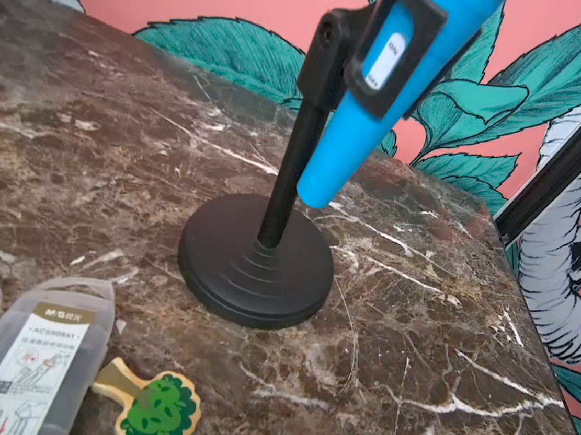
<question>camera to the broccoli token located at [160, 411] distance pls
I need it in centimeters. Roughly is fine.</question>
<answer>18 cm.</answer>
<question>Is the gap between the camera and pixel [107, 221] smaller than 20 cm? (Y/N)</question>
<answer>N.</answer>
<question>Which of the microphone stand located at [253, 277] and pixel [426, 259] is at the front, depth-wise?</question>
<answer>The microphone stand located at [253, 277].</answer>
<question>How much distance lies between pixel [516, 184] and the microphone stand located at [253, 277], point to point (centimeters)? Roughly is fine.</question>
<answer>43 cm.</answer>
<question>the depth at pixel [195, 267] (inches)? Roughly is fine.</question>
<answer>9 in.</answer>
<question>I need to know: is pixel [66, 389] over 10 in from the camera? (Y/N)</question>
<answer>N.</answer>
